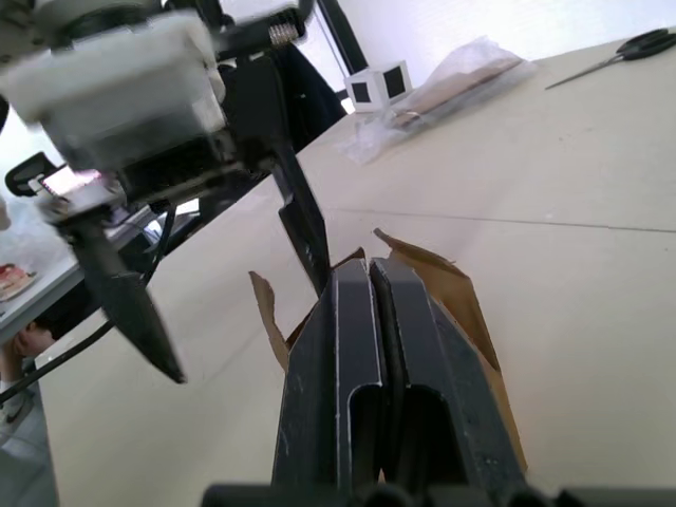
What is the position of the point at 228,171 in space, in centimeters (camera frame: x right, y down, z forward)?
(-4.3, -3.2, 16.4)

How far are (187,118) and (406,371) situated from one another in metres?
0.097

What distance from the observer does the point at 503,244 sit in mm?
316

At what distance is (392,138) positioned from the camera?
59.3cm

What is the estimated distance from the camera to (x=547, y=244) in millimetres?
293

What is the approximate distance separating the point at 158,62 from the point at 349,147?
1.920 ft

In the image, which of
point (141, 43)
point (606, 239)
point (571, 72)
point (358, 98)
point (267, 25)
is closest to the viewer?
point (141, 43)

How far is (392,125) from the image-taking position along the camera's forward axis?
0.618 meters

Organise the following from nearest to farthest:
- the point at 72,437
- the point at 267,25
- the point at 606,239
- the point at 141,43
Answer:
the point at 141,43 < the point at 267,25 < the point at 606,239 < the point at 72,437

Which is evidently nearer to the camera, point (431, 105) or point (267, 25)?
point (267, 25)

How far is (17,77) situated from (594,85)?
545mm

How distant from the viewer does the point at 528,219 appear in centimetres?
32.6

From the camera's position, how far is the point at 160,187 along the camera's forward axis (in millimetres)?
148

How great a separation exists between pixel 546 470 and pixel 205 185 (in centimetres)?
18.7

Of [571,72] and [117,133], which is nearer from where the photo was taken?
[117,133]

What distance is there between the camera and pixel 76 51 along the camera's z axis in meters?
0.103

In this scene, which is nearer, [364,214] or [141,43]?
[141,43]

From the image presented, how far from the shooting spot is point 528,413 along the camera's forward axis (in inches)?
7.93

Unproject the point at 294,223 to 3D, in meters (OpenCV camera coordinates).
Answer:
(-0.018, -0.012, 0.173)

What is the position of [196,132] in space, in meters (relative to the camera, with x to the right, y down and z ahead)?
(-0.043, -0.037, 0.126)

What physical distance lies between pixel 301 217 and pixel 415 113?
474mm

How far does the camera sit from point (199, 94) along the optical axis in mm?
116

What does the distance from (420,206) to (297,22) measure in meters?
0.289
